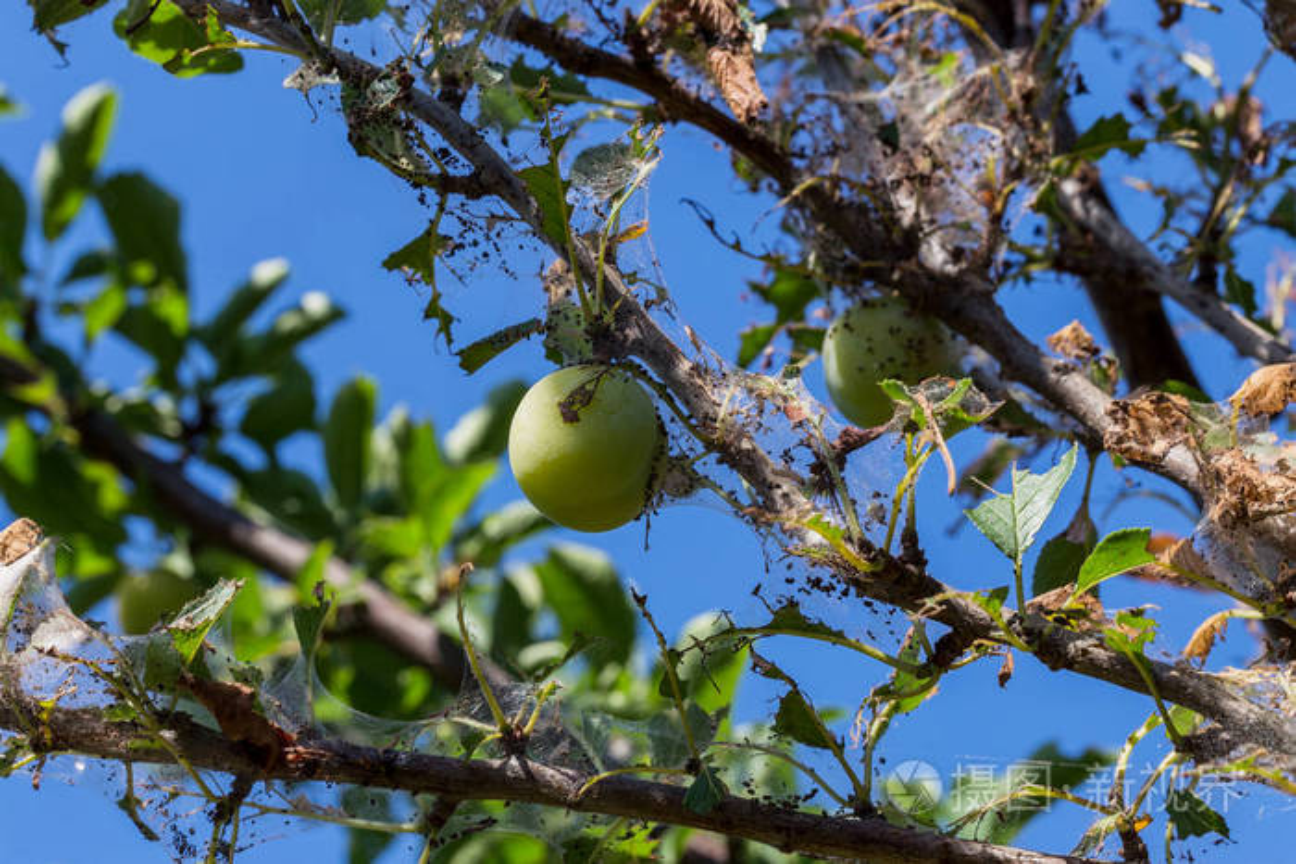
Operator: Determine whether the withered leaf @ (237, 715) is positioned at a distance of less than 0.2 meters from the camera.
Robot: no
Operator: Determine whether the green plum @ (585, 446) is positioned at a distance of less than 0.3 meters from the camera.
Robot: no
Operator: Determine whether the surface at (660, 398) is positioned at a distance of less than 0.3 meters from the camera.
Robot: no
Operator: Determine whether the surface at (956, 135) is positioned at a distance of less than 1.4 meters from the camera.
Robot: yes
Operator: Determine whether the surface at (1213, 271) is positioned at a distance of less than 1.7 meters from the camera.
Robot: yes
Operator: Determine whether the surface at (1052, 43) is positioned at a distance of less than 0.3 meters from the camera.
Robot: no
